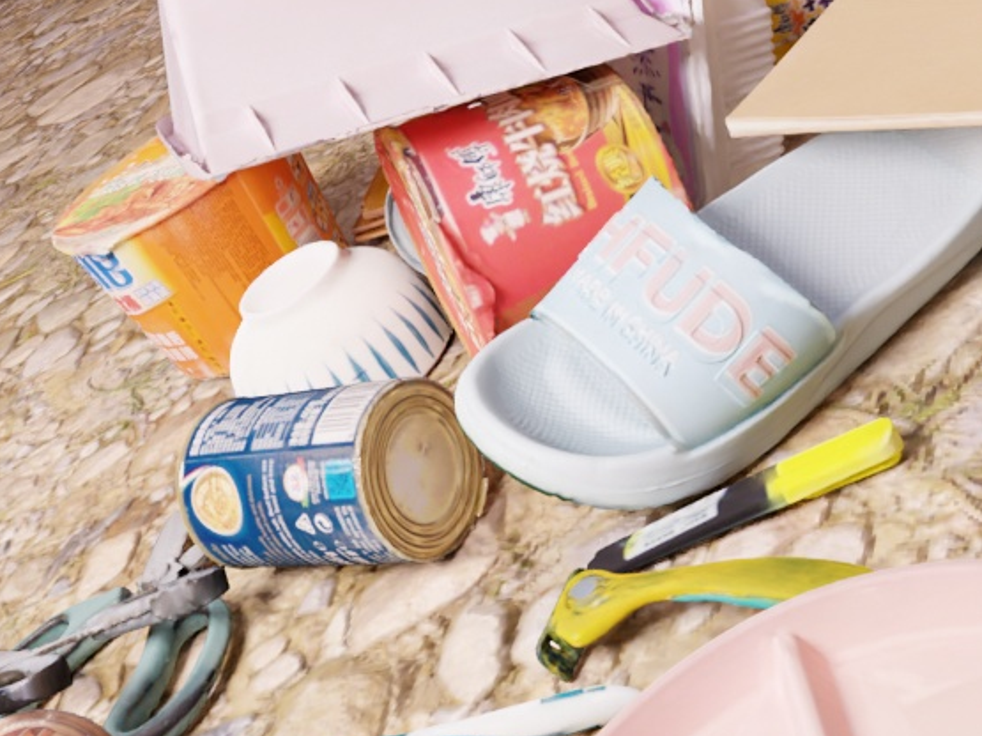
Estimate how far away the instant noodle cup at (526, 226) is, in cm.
72.9
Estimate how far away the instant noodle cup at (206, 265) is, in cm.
93.6
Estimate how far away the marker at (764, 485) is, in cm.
57.6
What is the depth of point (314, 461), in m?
0.640
